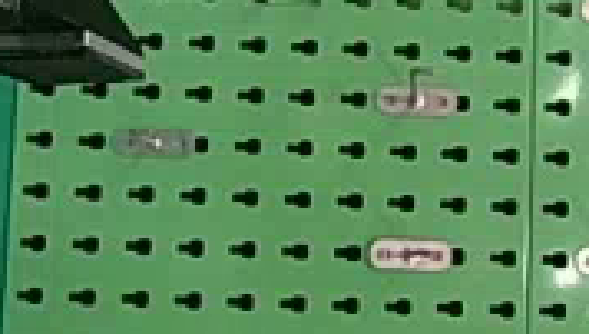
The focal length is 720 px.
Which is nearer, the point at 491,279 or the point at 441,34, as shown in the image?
the point at 491,279

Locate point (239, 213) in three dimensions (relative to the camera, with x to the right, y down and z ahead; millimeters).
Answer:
(-54, 50, 784)

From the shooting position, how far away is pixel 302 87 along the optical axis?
0.792m

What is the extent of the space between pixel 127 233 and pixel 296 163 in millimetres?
192

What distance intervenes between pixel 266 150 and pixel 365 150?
0.105 m

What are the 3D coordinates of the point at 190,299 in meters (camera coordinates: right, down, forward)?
(-0.110, 0.146, 0.808)

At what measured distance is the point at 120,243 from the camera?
801 millimetres

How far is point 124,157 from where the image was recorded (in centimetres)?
81.3

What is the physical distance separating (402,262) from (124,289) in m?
0.293

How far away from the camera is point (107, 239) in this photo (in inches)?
31.63

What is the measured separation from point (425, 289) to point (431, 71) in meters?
0.235

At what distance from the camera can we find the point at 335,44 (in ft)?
2.600

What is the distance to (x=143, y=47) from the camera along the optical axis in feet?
2.708

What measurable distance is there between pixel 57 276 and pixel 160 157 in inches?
6.46

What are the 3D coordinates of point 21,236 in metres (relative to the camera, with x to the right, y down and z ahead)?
(-0.279, 0.076, 0.819)

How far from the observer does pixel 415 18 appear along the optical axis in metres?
0.782

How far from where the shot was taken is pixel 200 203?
2.665ft

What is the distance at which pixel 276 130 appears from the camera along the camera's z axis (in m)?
0.790

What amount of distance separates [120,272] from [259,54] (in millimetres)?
274
